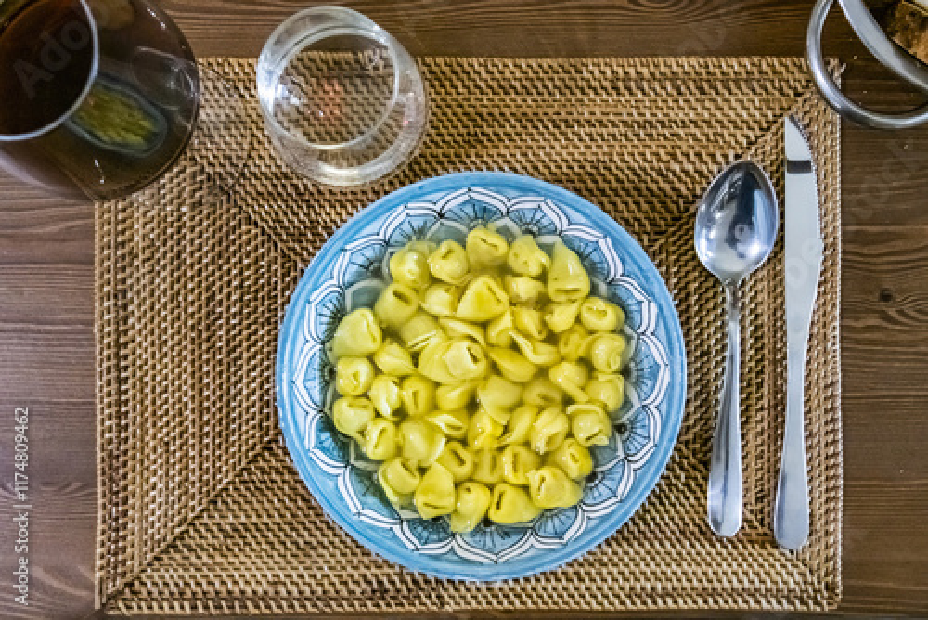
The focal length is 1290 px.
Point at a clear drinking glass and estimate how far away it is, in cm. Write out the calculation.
Position in the image: (340, 97)
Endpoints: (288, 19), (390, 171)
Size in pixels = sqrt((390 - 288)**2 + (171 - 19)**2) = 183 px
True size ~ 9.5 cm
Depth = focal length * true size / size in pixels = 1290 * 9.5 / 183 = 67.0 cm
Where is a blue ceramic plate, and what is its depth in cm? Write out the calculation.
Position in the image: (362, 284)
Endpoints: (281, 348), (682, 400)
Size in pixels = sqrt((682 - 281)**2 + (400 - 348)**2) = 404 px
True size ~ 20.3 cm
Depth = focal length * true size / size in pixels = 1290 * 20.3 / 404 = 64.8 cm
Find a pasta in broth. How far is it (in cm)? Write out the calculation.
Position in the image: (481, 379)
Endpoints: (414, 505), (559, 242)
Size in pixels = sqrt((559 - 414)**2 + (505 - 242)**2) = 300 px
True size ~ 15.1 cm
Depth = focal length * true size / size in pixels = 1290 * 15.1 / 300 = 64.9 cm
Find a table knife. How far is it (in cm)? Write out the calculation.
Position in the image: (797, 333)
Endpoints: (793, 548), (797, 121)
Size in pixels = sqrt((797 - 793)**2 + (548 - 121)**2) = 427 px
True size ~ 22.5 cm
Depth = focal length * true size / size in pixels = 1290 * 22.5 / 427 = 68.0 cm
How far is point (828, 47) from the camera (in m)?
0.692
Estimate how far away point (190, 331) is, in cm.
68.9
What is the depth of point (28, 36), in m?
0.550
